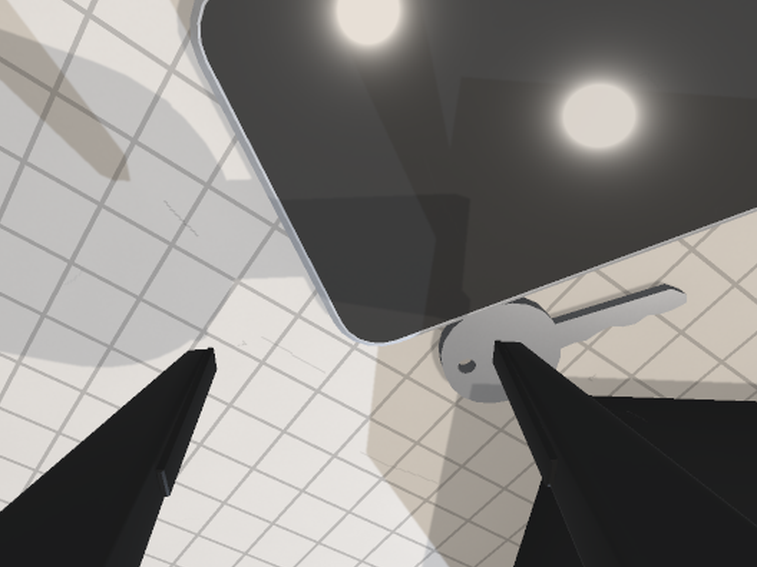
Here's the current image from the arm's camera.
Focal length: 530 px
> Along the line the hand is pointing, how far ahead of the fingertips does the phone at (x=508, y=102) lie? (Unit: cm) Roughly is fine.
1 centimetre
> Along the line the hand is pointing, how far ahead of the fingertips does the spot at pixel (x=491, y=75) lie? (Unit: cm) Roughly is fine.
1 centimetre
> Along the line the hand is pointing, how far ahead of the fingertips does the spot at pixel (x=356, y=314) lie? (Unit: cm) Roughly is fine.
1 centimetre
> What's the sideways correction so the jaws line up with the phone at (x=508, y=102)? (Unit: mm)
26 millimetres to the right
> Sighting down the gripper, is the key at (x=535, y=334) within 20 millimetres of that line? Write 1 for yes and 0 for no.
0
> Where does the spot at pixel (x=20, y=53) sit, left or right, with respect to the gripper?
left
